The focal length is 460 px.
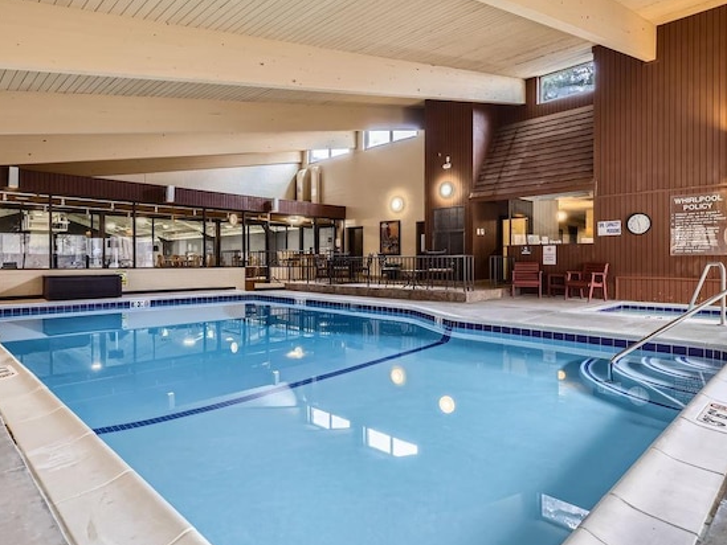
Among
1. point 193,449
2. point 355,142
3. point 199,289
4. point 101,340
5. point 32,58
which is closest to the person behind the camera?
point 193,449

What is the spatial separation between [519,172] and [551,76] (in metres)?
2.39

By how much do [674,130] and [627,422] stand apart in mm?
6747

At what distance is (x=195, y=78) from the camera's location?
224 inches

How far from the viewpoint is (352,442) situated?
9.17 ft

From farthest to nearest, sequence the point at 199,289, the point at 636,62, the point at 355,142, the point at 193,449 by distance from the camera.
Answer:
1. the point at 355,142
2. the point at 199,289
3. the point at 636,62
4. the point at 193,449

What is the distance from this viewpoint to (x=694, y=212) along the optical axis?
754 cm

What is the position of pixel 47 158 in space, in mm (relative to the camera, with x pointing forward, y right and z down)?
(9461, -6521, -2360)

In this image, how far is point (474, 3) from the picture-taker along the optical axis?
20.1ft

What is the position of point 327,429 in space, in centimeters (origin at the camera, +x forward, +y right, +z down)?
(301, -24, 104)

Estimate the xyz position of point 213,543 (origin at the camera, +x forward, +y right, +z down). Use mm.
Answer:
(1817, -596, 1080)

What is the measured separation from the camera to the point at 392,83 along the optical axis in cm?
750

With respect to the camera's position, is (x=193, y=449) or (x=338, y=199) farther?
(x=338, y=199)

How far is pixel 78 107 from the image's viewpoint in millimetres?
7232

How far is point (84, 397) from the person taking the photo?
3743 millimetres

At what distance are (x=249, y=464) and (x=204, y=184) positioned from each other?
1385 centimetres

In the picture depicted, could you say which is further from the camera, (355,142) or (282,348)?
(355,142)

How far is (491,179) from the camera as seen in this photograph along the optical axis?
35.0 ft

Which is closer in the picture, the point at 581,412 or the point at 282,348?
the point at 581,412

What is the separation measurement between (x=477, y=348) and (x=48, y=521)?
4805mm

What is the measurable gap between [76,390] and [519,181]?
29.3 feet

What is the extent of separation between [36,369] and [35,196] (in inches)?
294

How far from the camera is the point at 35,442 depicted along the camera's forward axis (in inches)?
81.6
